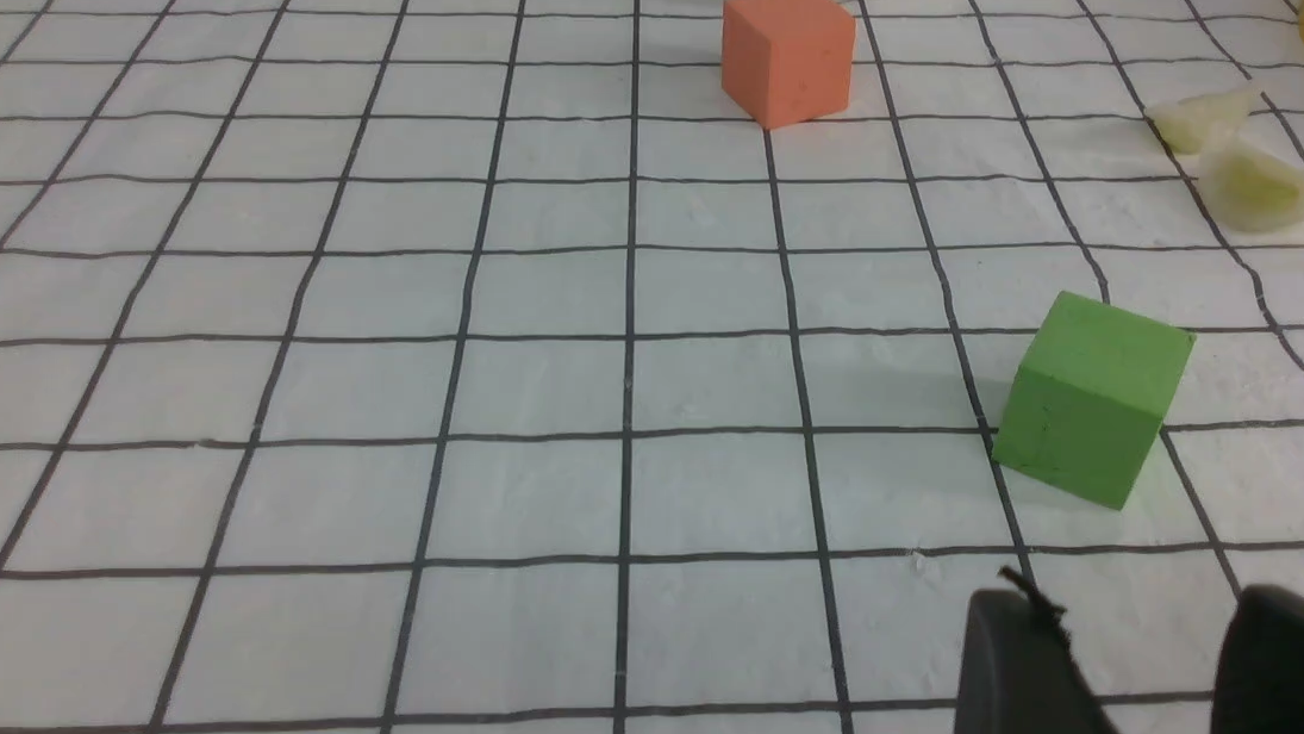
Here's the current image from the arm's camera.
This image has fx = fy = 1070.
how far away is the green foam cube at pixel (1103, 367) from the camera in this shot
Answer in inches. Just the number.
10.0
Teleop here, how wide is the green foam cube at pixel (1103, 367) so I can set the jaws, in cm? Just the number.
3.3
